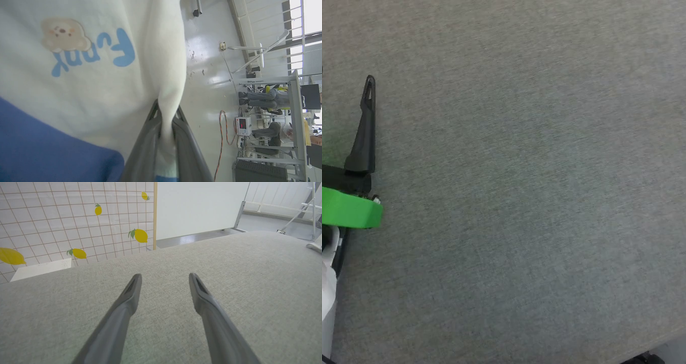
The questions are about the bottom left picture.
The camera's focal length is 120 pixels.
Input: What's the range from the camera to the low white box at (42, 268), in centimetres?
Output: approx. 53.4 centimetres
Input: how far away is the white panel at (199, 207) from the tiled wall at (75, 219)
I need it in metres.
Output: approx. 0.928 metres
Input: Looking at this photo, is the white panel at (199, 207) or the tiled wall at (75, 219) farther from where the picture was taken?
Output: the white panel
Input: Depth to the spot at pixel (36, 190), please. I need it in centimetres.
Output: approx. 41.7 centimetres
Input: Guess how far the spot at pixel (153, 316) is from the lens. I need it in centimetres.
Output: approx. 12.3 centimetres
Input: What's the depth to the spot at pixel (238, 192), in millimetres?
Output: approx. 1167 millimetres
